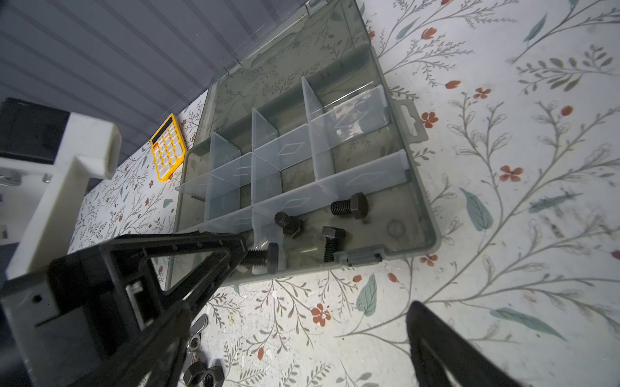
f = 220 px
Question: If you measured from the camera, would pixel [88, 272] or pixel [513, 371] be closer?
Answer: Pixel [88, 272].

Question: Could you estimate how far the box at pixel [402, 214] is from the camera? [mm]
Answer: 199 millimetres.

Question: Which is the more faraway one, pixel [531, 354] or pixel [380, 52]?
Answer: Pixel [380, 52].

Question: How far away from the viewer does pixel [293, 203] sit? [mm]
Answer: 223 millimetres.

Question: For the log: distance between pixel [91, 302] and the box at pixel [402, 214]? [mm]
Answer: 216 millimetres.

